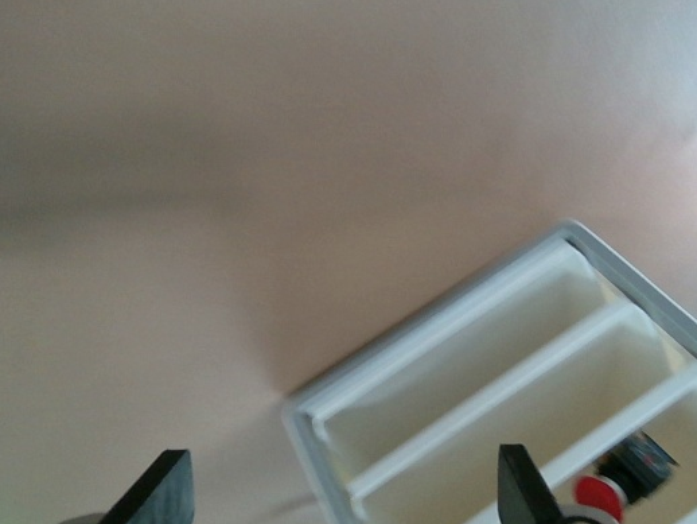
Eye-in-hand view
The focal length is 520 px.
The distance between the lens and the surface at column 608, row 353 is 0.394 m.
In this photo, of the surface at column 201, row 461 and the surface at column 84, row 446, the more distant one is the surface at column 201, row 461.
In the real scene, the surface at column 447, row 298 and the surface at column 450, row 72 are separated by 0.196 m, point to point.
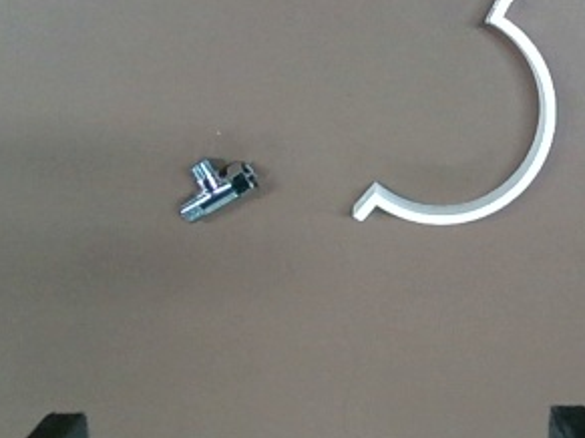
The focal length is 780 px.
The distance between the lens and the surface at column 437, row 414 is 0.615 m.
In the real scene, the surface at column 216, row 300 and the surface at column 451, row 256 are separated by 0.181 m, point to point.
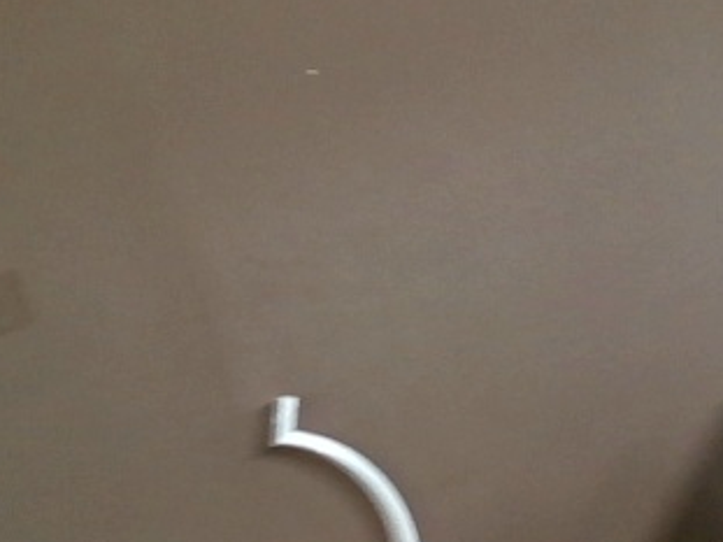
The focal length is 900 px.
The distance between the lens and the surface at column 587, row 3 is 0.617 m.
In the real scene, the surface at column 496, row 429 and the surface at column 456, row 205 are separated by 0.138 m, point to point.
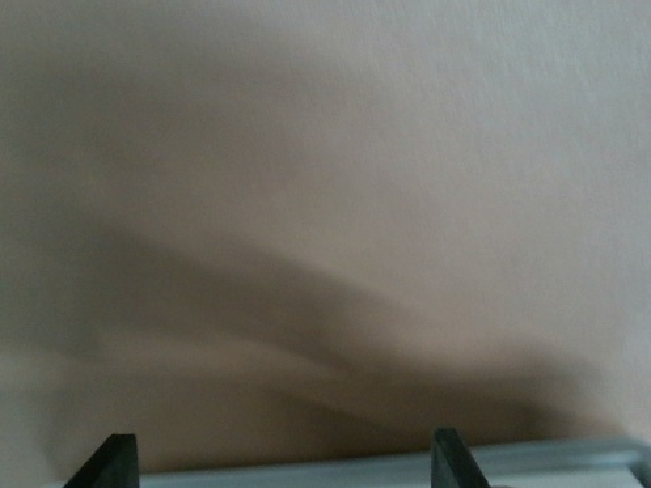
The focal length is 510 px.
The distance between the lens and the surface at column 438, row 347 is 0.205 m.
In the real scene, the surface at column 497, row 100 and the surface at column 102, row 471 are separated by 0.159 m, point to point.
